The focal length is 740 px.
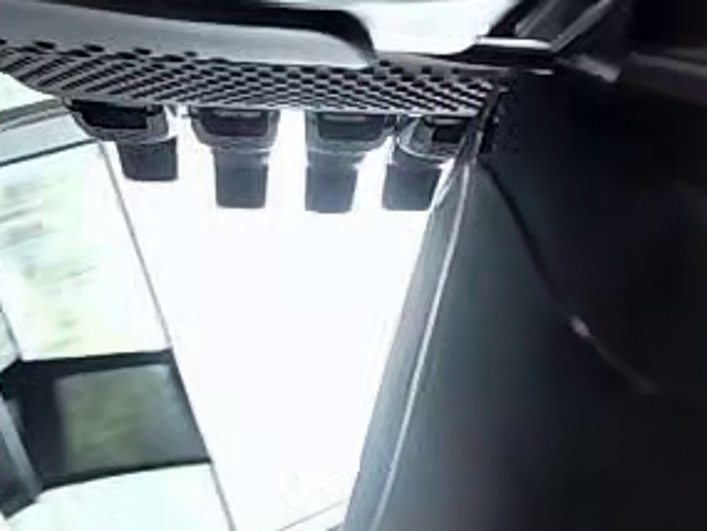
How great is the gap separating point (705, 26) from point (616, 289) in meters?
0.019

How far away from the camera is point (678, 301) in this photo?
0.159 feet

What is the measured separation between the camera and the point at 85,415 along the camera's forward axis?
1.494 meters

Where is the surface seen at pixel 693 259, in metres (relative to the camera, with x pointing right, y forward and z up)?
(0.021, 0.048, 0.000)

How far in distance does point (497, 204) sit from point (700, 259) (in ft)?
0.048

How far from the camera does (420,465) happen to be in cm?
6.2

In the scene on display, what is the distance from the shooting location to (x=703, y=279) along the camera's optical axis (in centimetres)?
4.8

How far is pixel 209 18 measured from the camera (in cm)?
5.7

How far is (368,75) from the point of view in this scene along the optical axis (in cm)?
7.2

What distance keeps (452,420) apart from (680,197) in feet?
0.077

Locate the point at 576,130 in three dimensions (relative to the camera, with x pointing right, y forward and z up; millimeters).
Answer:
(16, 53, 9)

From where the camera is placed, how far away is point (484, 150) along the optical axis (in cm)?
6.1

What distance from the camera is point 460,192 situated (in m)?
0.066

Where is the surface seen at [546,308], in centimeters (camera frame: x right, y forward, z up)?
(1.3, 5.3, -0.3)

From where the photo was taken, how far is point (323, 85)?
7.8 cm

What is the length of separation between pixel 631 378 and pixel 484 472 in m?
0.013
